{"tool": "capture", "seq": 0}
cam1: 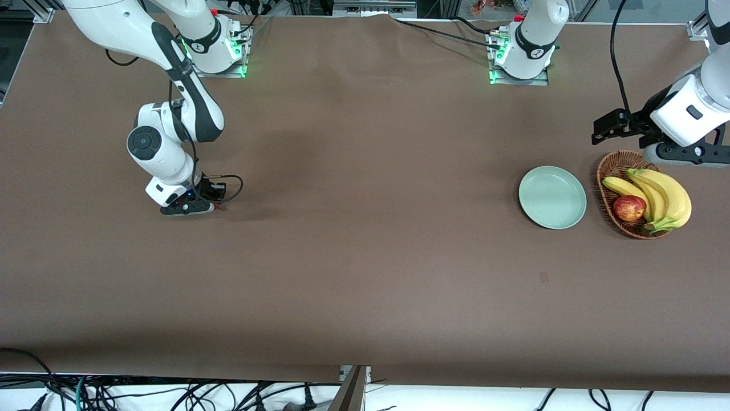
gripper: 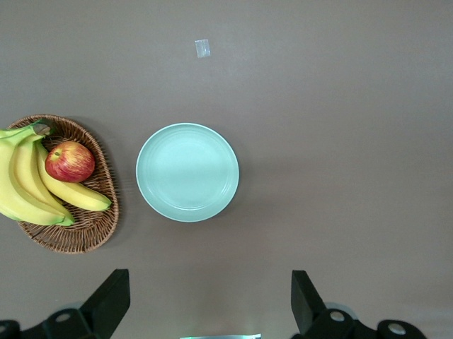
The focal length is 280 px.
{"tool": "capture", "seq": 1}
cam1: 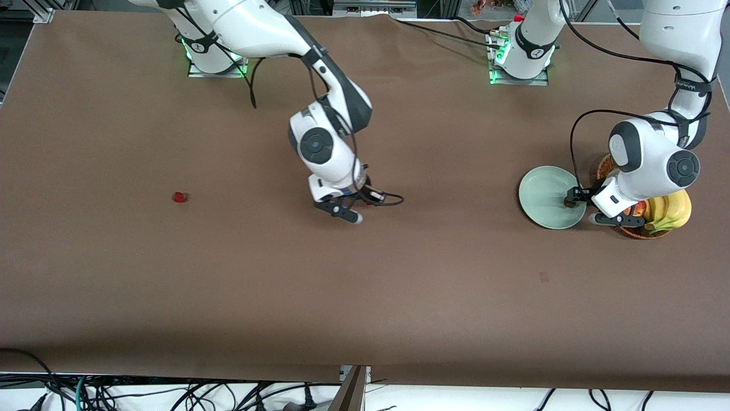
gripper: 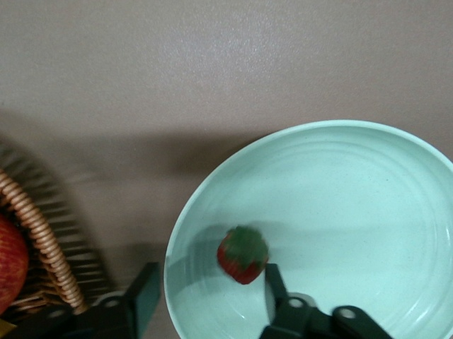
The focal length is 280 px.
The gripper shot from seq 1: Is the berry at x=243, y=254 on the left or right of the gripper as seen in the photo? right
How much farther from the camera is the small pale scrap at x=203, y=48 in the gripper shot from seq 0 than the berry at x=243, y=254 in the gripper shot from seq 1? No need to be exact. 34cm
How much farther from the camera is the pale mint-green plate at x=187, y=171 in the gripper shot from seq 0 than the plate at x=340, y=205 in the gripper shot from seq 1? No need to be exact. 37cm
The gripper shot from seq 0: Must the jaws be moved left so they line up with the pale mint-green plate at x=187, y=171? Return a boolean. true
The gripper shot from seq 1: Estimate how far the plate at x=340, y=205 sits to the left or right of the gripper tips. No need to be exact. right 8cm
